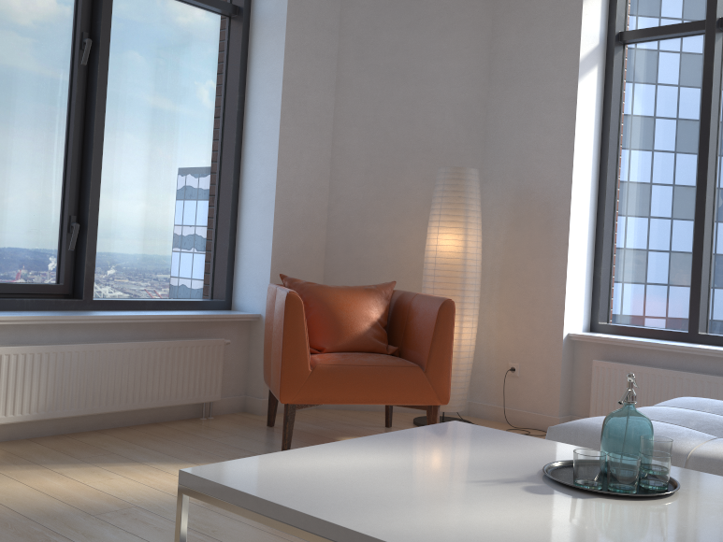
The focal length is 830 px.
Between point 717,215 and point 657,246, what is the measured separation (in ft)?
1.33

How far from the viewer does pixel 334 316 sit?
4346 mm

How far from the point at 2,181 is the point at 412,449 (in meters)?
2.93

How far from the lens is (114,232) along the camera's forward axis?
473 cm

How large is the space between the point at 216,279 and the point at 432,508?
3689mm

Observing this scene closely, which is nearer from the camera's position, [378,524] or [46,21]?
[378,524]

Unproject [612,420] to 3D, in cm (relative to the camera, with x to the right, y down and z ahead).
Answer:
(63, 38, 208)

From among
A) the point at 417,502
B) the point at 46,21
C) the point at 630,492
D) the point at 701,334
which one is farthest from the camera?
the point at 701,334

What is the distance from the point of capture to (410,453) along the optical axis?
7.33ft

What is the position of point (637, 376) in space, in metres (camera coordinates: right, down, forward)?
(1.56, 0.60, 4.66)

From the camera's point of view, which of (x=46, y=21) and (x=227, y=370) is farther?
(x=227, y=370)

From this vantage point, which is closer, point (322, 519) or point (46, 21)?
point (322, 519)

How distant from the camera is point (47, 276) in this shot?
446 centimetres

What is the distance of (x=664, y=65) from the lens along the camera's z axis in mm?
5036

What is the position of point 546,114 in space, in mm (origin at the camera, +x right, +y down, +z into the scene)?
(1141, -966, 5057)

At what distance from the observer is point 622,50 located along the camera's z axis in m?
5.21

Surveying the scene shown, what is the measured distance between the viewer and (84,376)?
418 centimetres

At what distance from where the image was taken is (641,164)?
16.8ft

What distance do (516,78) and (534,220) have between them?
0.92 metres

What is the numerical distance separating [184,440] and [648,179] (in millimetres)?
3145

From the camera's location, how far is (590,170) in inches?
200

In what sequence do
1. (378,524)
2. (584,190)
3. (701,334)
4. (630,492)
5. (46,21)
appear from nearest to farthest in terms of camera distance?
1. (378,524)
2. (630,492)
3. (46,21)
4. (701,334)
5. (584,190)

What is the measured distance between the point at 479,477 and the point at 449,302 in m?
2.17
